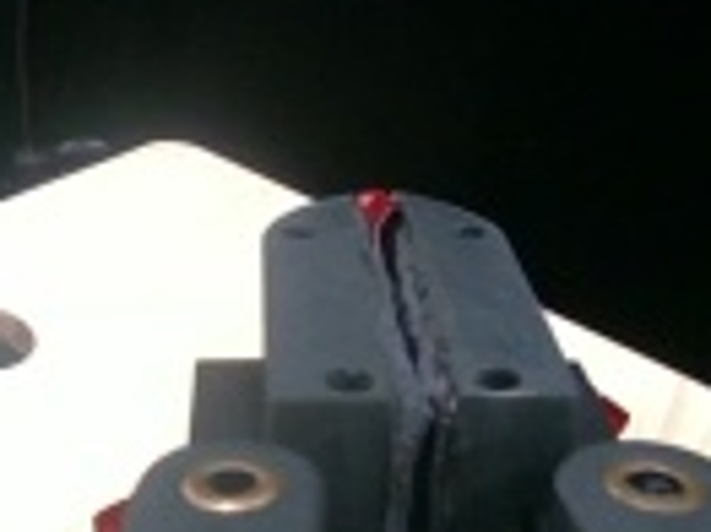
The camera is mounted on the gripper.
Q1. The spot at pixel (458, 122) vs the spot at pixel (274, 491): is the first one nearer the camera? Return a boolean.
A1. False

Q2. When you look at this picture and think about how far things are from the camera, which would you say is nearer, the spot at pixel (545, 480) or the spot at pixel (398, 84)? Reply in plain English.
A2. The spot at pixel (545, 480) is the nearer one.

Q3. What's the camera depth reading for the spot at pixel (8, 24)? Reply in plain English.
A3. 5.1 feet, roughly.

Q4. Compute the depth of the spot at pixel (230, 122) in camera coordinates. Reply in plain English.
A4. That's 5.3 feet.

Q5. How far from the camera would you say the spot at pixel (458, 485) is? Reply in plain English.
A5. Depth: 0.3 feet.

